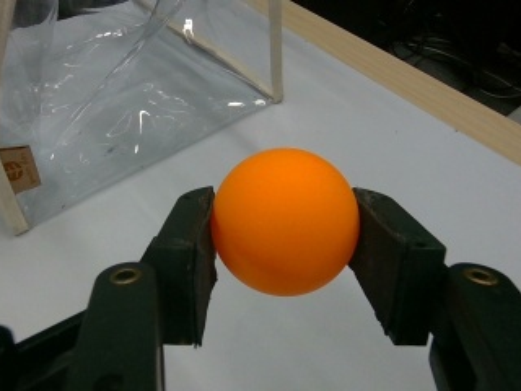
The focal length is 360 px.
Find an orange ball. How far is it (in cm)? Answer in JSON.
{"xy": [285, 214], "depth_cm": 7.9}
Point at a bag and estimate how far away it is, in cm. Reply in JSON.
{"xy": [75, 96], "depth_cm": 33.2}
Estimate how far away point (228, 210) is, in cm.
8.4
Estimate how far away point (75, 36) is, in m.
0.40
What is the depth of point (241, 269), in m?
0.08
